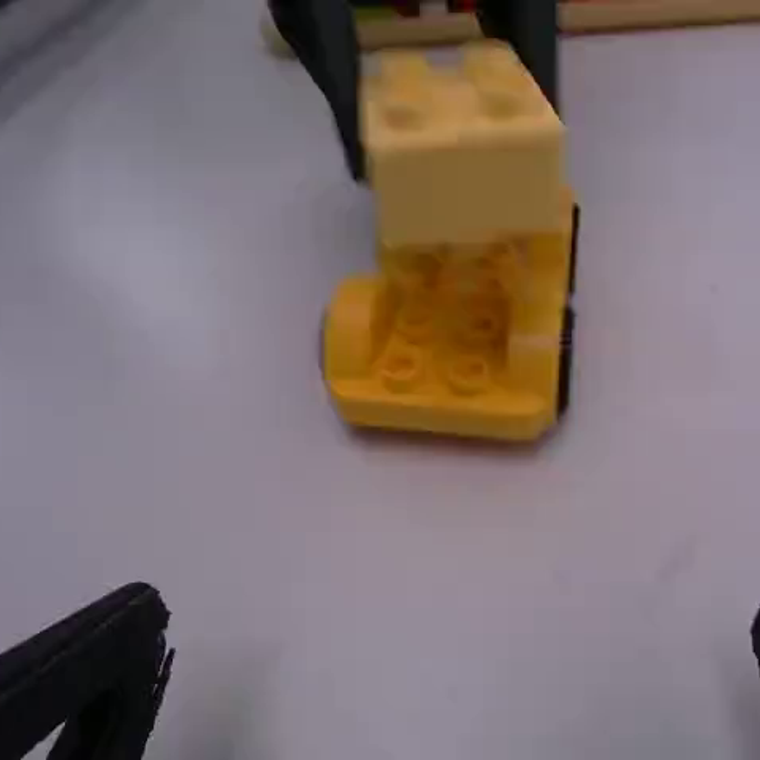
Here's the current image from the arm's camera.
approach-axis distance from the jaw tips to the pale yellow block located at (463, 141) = 33 millimetres
